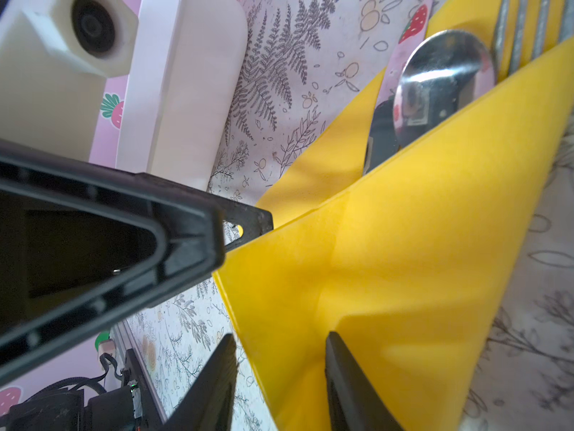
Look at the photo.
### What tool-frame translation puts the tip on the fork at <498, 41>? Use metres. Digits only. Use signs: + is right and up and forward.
[+0.082, +0.100, +0.043]

